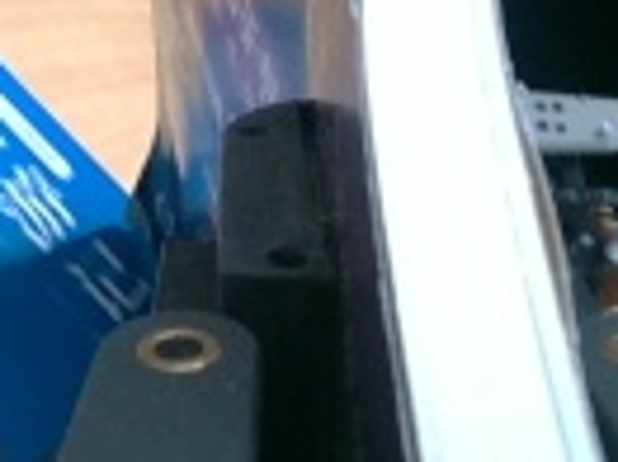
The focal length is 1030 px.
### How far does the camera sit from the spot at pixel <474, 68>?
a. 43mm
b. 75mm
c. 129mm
b. 75mm

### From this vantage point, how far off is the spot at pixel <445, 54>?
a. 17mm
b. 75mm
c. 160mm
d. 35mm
b. 75mm

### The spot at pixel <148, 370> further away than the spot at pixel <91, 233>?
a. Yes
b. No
b. No

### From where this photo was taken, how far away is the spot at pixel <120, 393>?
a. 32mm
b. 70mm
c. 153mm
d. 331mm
b. 70mm

